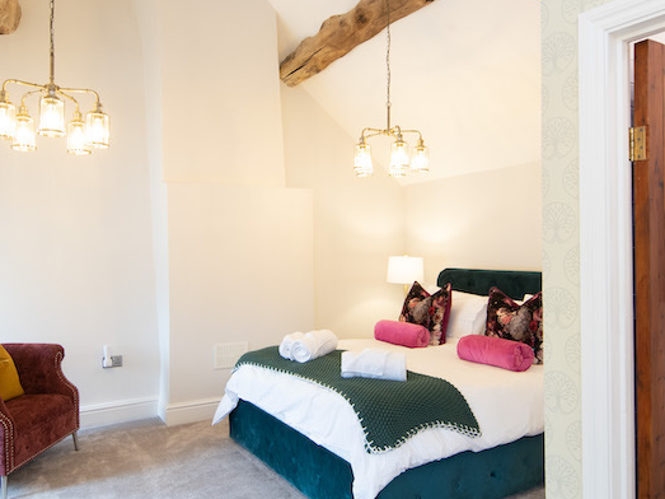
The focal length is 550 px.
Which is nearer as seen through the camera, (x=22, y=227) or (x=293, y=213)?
(x=22, y=227)

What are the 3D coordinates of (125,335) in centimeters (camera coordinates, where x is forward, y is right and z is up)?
(427, -166, -67)

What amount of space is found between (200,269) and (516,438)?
2489mm

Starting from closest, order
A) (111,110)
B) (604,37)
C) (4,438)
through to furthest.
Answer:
(604,37), (4,438), (111,110)

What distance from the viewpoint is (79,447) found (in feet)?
12.0

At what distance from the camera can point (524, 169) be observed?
14.9ft

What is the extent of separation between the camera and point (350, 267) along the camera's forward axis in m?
5.52

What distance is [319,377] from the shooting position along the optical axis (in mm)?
2960

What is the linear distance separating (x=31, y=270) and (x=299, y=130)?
8.69 feet

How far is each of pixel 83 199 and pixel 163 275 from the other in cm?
84

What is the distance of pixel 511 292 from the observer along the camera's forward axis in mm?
4271

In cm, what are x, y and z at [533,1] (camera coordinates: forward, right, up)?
(328, 114, 143)

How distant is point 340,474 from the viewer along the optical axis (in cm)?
266

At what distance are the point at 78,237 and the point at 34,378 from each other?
112 centimetres

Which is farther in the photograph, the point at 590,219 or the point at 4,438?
the point at 4,438

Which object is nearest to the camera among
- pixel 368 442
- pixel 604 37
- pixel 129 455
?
pixel 604 37

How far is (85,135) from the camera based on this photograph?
287 centimetres

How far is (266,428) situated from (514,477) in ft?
4.64

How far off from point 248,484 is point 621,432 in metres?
2.16

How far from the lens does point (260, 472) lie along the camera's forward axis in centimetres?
330

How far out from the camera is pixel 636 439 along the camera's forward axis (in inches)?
65.9

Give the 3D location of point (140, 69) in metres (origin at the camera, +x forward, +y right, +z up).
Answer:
(4.35, -1.56, 1.44)

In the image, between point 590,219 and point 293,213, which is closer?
point 590,219
